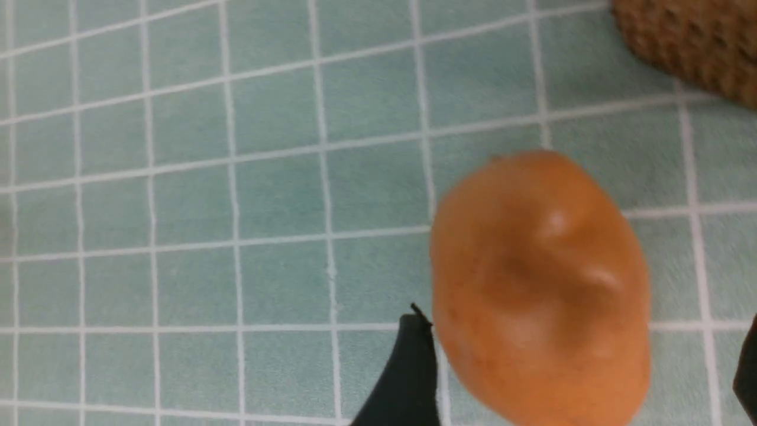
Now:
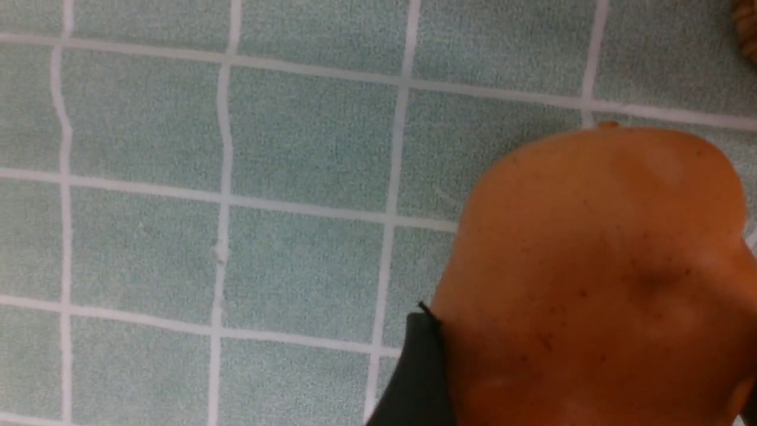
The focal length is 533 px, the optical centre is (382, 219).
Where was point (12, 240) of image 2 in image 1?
[207, 290]
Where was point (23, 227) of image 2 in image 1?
[214, 280]
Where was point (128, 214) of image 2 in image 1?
[273, 258]
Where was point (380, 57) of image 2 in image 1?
[409, 125]
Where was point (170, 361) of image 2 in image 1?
[306, 355]
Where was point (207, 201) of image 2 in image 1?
[319, 240]
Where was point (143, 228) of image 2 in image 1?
[282, 265]
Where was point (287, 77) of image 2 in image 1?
[356, 152]
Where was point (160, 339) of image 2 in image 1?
[299, 339]
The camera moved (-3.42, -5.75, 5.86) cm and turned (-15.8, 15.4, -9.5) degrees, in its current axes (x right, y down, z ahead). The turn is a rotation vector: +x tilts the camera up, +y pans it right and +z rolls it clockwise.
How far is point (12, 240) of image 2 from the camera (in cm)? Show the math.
Match in image 1: (207, 290)
Lens distortion: small
With the camera's turn undone = (207, 290) rotated by (15.8, -15.4, 9.5) degrees = (27, 93)
Disparity in y = 93 - 240 = -147 px
Pixels from centre = 93 - 219 = -126 px
Depth = (focal length · move down - pixels from centre · move ahead) / disparity = (533 · (-5.75) - (-126) · 5.86) / (-147) = (-3064.75 - (-738.36)) / (-147) = -2326.39 / (-147) = 15.8 cm
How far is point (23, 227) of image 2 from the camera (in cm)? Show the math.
Match in image 1: (214, 280)
Lens distortion: small
With the camera's turn undone = (214, 280) rotated by (15.8, -15.4, 9.5) degrees = (37, 83)
Disparity in y = 83 - 227 = -144 px
Pixels from centre = 83 - 219 = -136 px
Depth = (focal length · move down - pixels from centre · move ahead) / disparity = (533 · (-5.75) - (-136) · 5.86) / (-144) = (-3064.75 - (-796.96)) / (-144) = -2267.79 / (-144) = 15.7 cm
